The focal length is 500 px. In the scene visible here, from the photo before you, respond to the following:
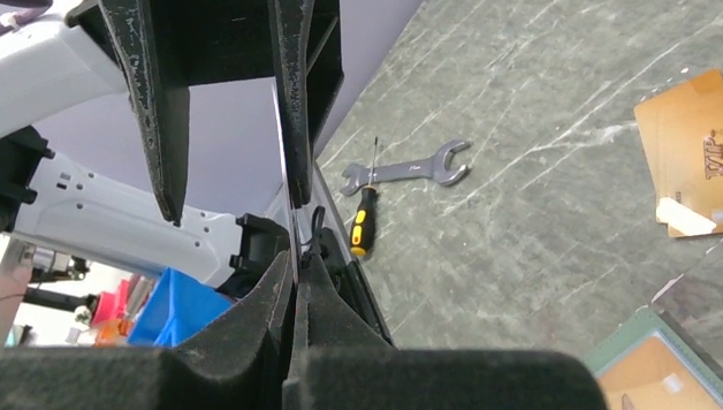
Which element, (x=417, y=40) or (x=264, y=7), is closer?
(x=264, y=7)

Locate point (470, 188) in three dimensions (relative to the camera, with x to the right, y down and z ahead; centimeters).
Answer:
(10.2, -1.6, 48.6)

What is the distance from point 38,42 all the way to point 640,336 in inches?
15.74

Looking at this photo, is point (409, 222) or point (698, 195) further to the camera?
point (409, 222)

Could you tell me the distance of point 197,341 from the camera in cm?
7.8

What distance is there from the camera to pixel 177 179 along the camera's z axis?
0.466 ft

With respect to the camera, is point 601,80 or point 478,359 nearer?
point 478,359

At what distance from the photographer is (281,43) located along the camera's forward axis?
0.452 ft

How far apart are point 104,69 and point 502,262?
1.078 ft

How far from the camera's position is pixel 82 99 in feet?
1.009

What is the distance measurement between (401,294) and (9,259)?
0.813 meters

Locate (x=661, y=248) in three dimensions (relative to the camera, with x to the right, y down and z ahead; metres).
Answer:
(0.188, 0.027, 0.329)

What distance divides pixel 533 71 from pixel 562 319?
0.765 ft

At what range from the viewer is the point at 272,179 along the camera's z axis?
0.832 metres

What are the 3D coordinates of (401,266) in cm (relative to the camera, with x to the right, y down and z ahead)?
(4.0, 6.4, 52.4)

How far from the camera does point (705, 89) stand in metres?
0.343

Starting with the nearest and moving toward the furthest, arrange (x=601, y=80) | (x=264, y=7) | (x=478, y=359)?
1. (x=478, y=359)
2. (x=264, y=7)
3. (x=601, y=80)

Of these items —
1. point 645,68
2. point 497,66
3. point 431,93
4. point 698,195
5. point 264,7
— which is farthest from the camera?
point 431,93

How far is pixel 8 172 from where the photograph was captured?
37.9 centimetres

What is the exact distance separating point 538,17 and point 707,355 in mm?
336

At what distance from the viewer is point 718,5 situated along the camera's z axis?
35.7cm

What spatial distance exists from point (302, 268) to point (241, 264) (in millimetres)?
376

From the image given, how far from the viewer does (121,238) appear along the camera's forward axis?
1.430ft
